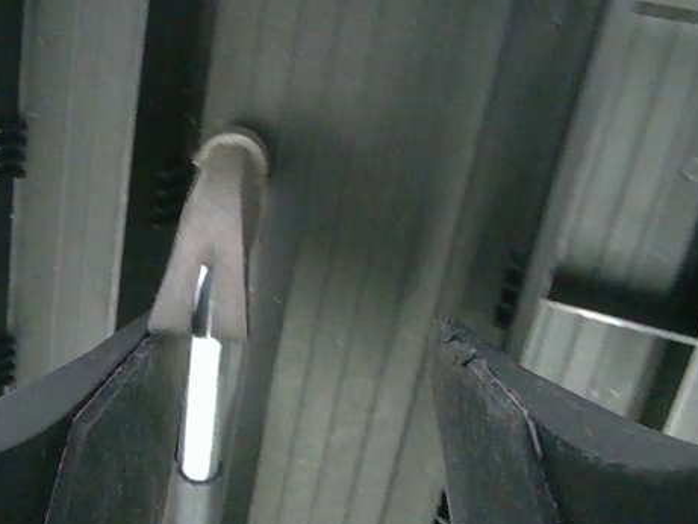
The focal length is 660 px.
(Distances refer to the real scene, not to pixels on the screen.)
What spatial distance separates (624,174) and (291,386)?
115 millimetres

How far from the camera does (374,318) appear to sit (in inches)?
6.69

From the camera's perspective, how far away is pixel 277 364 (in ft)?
0.594

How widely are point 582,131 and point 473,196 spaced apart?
3.3 cm

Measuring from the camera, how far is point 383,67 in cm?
15.3

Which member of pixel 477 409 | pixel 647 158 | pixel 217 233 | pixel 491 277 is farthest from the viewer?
pixel 647 158

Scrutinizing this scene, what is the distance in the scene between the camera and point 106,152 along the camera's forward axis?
0.181 m

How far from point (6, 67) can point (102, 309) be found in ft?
0.243

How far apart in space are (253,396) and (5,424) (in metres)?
0.111

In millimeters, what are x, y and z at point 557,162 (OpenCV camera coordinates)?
(43, -21, 137)

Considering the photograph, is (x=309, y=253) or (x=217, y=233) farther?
(x=309, y=253)

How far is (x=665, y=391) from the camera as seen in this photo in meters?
0.204

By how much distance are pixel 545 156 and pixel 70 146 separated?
0.424 feet

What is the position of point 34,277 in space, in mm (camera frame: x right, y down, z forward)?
(-98, 5, 198)

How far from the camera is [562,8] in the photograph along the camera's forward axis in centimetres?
14.0

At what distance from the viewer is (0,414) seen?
81mm

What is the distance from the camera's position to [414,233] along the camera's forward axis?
16.2cm

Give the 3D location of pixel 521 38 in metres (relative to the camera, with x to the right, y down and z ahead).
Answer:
(0.038, -0.049, 0.144)

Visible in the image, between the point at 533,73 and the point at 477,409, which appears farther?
the point at 533,73

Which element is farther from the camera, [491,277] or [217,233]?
[491,277]

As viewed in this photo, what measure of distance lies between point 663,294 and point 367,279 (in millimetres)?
97

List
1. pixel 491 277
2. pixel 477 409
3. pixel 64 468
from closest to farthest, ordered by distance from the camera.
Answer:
pixel 64 468 < pixel 477 409 < pixel 491 277

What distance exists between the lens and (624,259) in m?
0.201
